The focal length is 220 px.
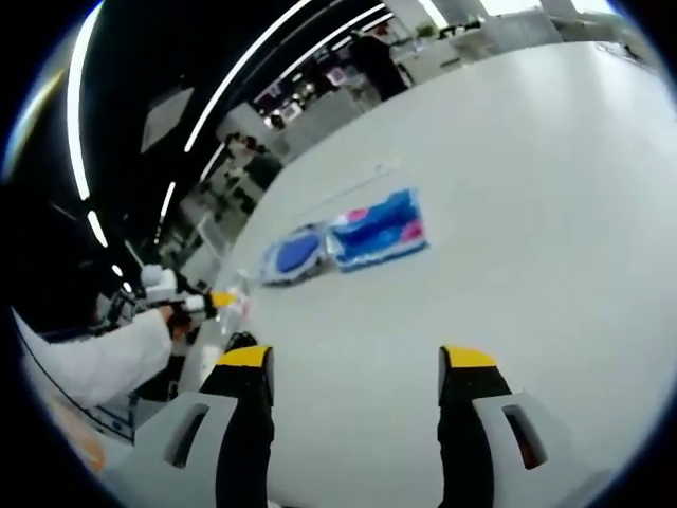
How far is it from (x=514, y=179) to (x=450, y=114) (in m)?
0.277

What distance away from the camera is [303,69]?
7.935 ft

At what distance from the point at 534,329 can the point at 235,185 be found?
4.889 m

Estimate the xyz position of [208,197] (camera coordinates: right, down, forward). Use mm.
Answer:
(-3047, -1098, 4038)

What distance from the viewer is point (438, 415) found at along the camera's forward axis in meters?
0.127

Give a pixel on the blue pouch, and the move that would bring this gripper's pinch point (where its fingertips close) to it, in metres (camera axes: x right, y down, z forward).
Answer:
(293, 254), offset (-0.116, -0.044, 0.274)

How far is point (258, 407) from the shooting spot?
0.064m

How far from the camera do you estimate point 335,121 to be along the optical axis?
984 mm

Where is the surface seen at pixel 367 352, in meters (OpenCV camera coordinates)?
(0.017, 0.104, 0.205)

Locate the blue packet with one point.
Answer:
(376, 231)

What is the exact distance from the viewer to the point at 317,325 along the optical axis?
27.3 centimetres

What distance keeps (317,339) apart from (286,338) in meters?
0.067

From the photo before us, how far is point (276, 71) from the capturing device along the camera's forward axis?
3157 millimetres

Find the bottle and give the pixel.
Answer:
(238,304)

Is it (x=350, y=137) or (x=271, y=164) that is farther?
(x=271, y=164)

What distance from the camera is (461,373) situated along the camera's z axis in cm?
6.9

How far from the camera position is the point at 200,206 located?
4021 millimetres

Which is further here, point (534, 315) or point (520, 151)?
point (520, 151)

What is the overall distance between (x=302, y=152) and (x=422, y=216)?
3.420ft

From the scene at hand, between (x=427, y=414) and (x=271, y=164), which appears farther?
(x=271, y=164)
